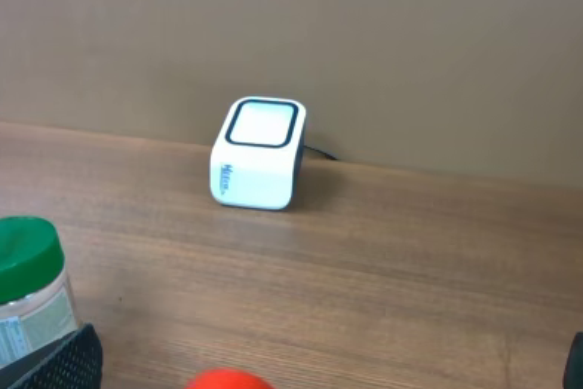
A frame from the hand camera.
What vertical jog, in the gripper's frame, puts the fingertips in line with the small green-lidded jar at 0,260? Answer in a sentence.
You'd move 86 mm down.

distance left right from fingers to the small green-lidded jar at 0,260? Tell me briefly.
Just about 193 mm left.

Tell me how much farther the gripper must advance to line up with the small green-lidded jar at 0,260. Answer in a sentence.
The small green-lidded jar at 0,260 is 157 mm ahead.

